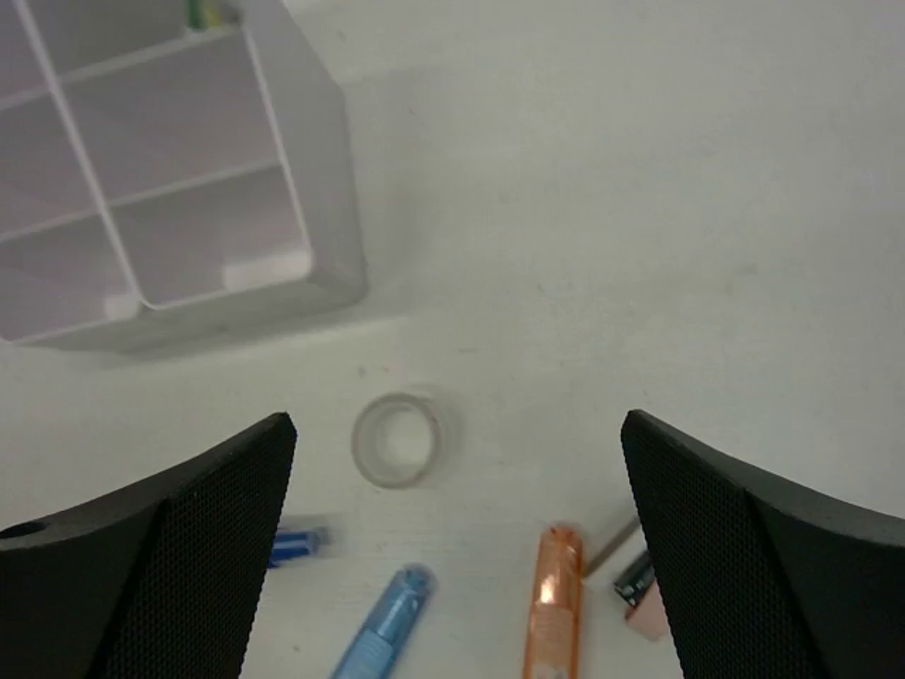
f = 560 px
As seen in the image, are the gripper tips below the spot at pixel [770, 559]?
no
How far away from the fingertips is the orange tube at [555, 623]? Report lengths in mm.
176
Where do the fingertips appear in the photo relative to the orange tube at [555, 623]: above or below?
above
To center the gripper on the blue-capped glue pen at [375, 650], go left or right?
left
